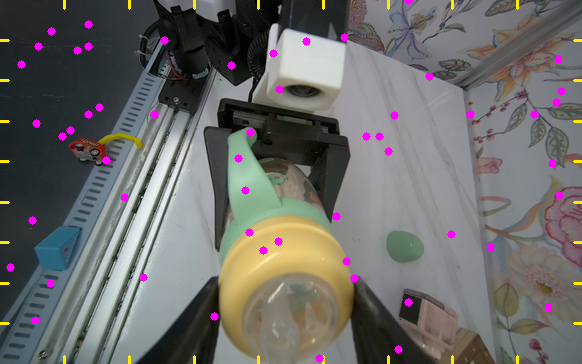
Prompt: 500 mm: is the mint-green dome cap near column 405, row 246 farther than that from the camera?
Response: no

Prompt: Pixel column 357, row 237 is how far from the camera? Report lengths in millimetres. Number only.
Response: 421

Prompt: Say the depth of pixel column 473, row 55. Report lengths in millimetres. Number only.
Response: 603

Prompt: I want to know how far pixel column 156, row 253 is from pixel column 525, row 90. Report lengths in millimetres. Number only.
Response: 908

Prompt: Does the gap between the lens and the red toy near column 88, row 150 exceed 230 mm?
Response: yes

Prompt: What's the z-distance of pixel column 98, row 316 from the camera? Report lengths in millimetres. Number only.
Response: 293

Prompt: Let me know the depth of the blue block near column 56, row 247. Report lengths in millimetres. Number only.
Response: 275

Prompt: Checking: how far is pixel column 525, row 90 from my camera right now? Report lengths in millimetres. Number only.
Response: 522

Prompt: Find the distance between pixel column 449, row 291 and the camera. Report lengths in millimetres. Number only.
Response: 439

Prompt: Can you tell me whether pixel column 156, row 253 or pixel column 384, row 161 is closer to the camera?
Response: pixel column 156, row 253

